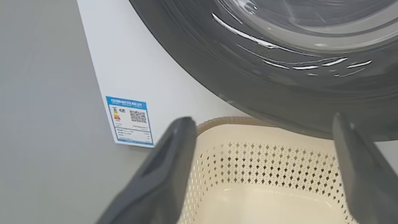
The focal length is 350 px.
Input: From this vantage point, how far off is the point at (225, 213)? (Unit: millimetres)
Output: Around 591 mm.
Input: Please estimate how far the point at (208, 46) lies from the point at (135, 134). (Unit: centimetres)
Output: Around 26.5 cm.
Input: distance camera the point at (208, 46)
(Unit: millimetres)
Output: Around 437 mm.
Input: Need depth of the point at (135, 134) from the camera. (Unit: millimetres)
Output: Around 645 mm.
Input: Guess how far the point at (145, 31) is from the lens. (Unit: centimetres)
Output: Around 49.4 cm.
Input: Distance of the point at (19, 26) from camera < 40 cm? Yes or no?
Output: No.
